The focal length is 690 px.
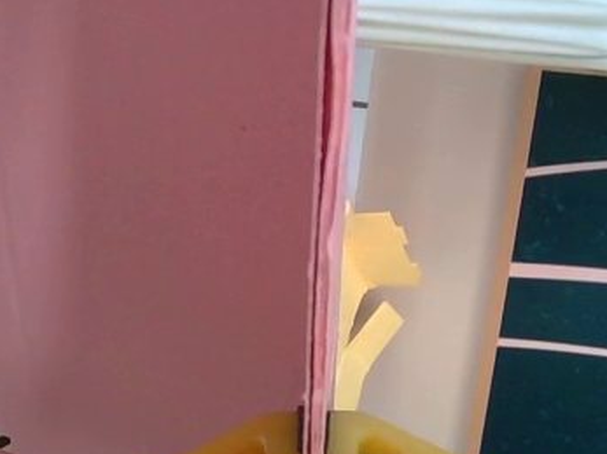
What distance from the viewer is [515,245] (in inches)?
19.72

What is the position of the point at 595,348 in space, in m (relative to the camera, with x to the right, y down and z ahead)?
(0.208, 0.086, 0.494)

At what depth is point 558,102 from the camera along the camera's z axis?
47.8cm

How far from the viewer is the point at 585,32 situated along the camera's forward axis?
25.5cm

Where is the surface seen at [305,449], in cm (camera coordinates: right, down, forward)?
(0.0, 2.3, 7.1)

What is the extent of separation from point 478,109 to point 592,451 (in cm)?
26.1

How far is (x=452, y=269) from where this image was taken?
517mm

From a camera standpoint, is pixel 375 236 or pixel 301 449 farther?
pixel 375 236

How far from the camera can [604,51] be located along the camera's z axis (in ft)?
0.852

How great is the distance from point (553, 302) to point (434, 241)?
9.5cm

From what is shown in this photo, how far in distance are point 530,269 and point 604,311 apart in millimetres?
57

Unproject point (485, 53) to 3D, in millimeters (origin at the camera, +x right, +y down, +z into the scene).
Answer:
(74, -71, 279)

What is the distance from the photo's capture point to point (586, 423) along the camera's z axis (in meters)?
0.503

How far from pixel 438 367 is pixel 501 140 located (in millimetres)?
177

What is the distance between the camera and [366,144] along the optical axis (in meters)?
0.520

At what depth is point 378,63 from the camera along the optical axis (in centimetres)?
50.9

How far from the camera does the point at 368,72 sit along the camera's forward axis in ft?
1.545

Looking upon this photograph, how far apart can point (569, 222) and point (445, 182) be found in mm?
91

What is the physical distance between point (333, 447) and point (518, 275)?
451mm
